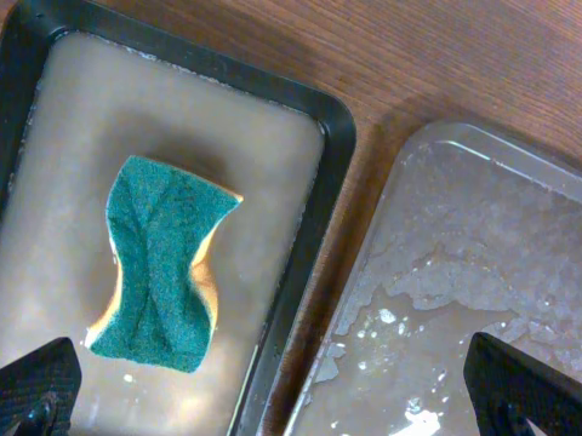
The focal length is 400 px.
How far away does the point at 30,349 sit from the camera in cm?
23.6

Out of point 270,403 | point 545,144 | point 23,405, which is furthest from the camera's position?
point 545,144

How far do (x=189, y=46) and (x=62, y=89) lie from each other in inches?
3.23

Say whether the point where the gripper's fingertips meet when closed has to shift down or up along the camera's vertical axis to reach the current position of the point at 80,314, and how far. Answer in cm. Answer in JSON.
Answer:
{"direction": "down", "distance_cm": 2.7}

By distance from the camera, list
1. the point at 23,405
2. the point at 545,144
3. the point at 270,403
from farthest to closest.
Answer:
1. the point at 545,144
2. the point at 270,403
3. the point at 23,405

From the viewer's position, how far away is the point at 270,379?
0.841 feet

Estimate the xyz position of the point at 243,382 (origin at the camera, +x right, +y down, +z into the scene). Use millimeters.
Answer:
(-33, 113, 269)

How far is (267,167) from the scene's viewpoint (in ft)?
0.84

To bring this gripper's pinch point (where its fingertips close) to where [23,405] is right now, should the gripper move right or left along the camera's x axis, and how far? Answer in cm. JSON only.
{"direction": "left", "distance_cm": 4.7}

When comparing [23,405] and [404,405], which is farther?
[404,405]

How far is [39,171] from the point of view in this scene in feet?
0.74

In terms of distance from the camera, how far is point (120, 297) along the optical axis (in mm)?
217

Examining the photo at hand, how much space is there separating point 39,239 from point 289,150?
163mm

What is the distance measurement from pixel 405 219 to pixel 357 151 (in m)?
0.06

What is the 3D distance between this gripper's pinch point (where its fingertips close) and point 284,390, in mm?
202

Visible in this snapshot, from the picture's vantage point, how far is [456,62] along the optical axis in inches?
10.99

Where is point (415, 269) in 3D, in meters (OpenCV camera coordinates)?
(0.090, 0.037, 0.289)

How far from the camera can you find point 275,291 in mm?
267

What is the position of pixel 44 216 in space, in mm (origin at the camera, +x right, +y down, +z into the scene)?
(-149, -1, 230)

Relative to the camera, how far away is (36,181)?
227 mm

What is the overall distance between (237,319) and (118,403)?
0.10 m

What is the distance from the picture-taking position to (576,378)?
13.03 inches

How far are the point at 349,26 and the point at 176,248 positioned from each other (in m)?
0.18

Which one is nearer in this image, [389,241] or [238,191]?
[238,191]

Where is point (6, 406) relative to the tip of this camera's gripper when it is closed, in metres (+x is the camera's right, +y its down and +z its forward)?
(-0.047, 0.000, -0.026)

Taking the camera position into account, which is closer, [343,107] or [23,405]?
[23,405]
